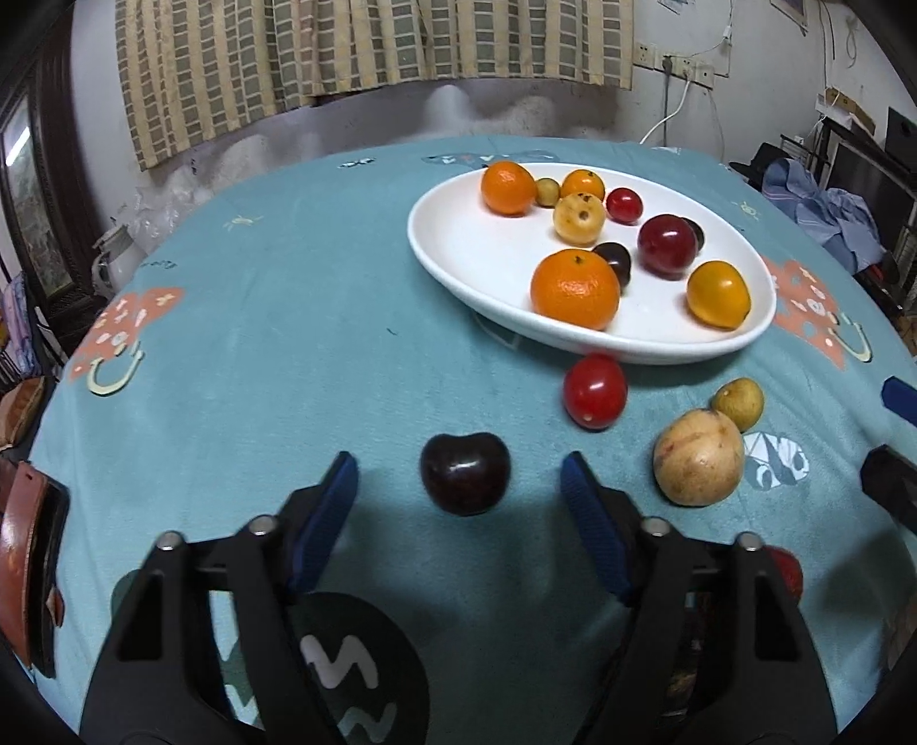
Quick check: width of the dark cherry @ (x=465, y=473) (inches)?

1.2 inches.

